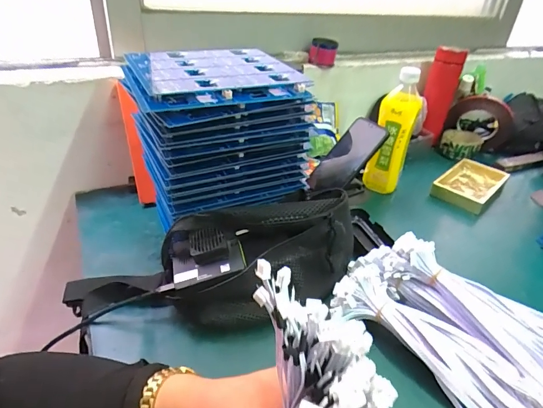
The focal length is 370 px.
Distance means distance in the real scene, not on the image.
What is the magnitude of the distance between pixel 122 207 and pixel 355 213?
38.3cm

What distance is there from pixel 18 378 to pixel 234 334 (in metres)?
0.198

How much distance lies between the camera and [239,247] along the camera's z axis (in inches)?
16.67

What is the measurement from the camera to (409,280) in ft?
1.463

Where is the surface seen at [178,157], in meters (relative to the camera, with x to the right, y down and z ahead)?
(-0.099, -0.050, 0.398)

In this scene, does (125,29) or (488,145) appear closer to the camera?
(125,29)

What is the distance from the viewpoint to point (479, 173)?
78.1 cm

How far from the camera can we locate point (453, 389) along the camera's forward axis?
0.355m

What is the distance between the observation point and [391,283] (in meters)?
0.454

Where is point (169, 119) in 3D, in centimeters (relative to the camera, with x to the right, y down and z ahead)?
(-10.1, -8.4, 37.0)

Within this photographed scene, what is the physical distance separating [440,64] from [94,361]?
2.602ft

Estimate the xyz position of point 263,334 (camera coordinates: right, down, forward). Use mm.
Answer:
(-9, 145, 415)

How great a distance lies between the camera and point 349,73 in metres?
0.748

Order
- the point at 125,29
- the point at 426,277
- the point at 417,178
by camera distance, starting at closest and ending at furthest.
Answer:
the point at 426,277 < the point at 125,29 < the point at 417,178

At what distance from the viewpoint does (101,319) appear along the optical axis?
425 mm

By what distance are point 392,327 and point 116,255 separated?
1.221 ft

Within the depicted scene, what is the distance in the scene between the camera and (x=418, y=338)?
0.383m

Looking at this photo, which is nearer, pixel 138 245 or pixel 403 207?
pixel 138 245

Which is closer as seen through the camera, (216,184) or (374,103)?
(216,184)

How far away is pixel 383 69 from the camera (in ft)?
2.546

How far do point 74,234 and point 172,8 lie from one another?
0.439m

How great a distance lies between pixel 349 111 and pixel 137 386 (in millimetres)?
695

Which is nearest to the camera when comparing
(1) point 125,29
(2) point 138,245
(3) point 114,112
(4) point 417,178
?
(2) point 138,245
